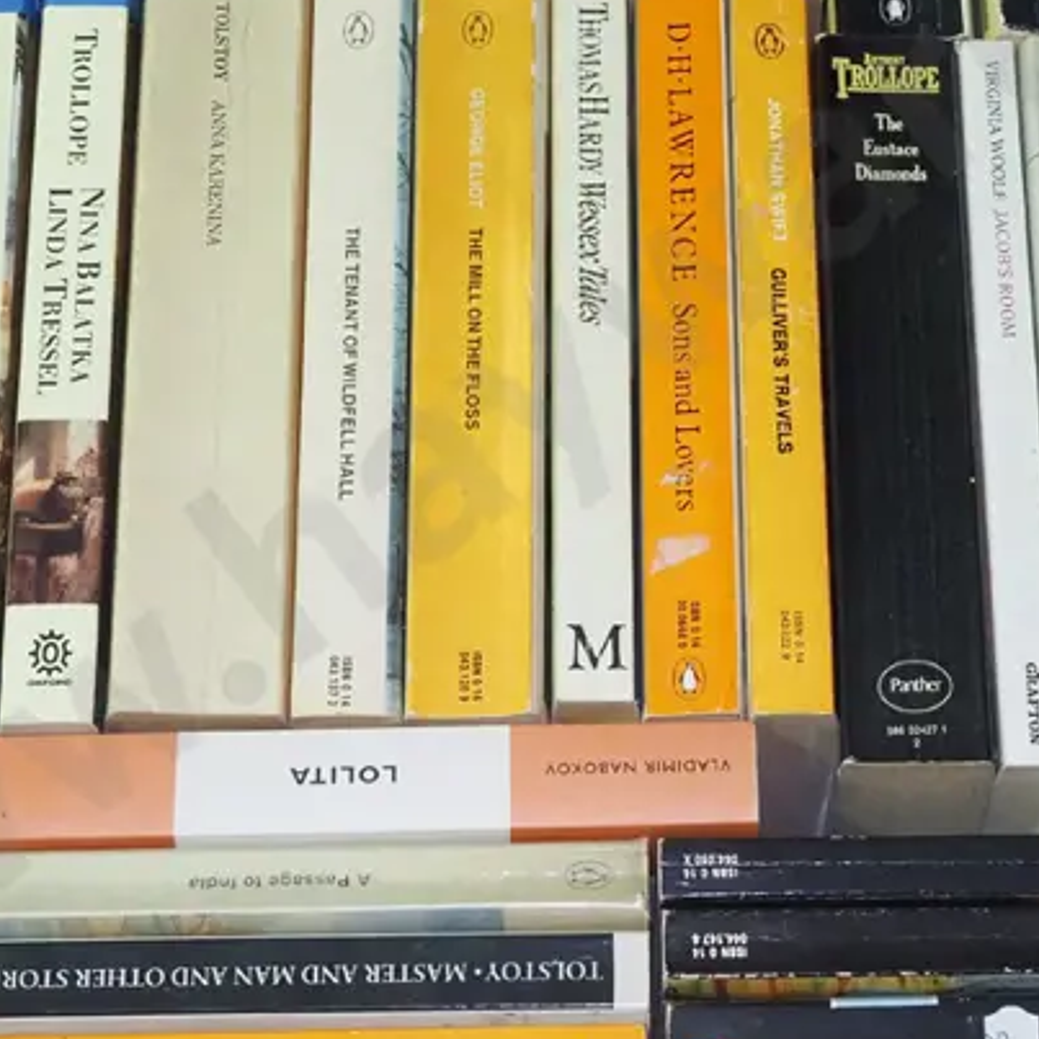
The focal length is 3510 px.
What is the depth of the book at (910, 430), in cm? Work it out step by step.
Opposite edges: (900, 35), (915, 831)
Physical size ≈ 18.9 cm
Size in the image = √((915 - 900)² + (831 - 35)²) = 796 px
Distance = focal length · physical size / size in the image = 3510 · 18.9 / 796 = 83.3 cm
